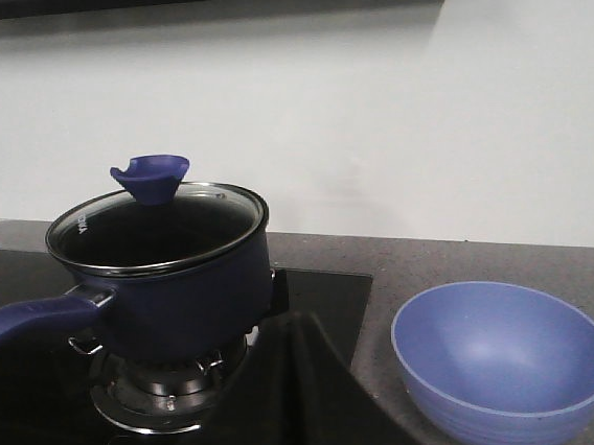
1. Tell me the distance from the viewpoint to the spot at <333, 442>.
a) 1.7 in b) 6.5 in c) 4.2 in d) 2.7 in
d)
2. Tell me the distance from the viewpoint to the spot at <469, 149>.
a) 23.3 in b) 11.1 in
a)
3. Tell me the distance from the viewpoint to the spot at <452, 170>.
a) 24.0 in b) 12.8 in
a)
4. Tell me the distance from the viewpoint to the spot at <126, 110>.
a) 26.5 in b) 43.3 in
a)
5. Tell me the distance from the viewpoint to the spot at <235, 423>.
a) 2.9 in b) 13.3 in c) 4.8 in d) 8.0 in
a)
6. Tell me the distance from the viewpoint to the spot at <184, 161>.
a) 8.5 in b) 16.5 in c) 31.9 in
b)
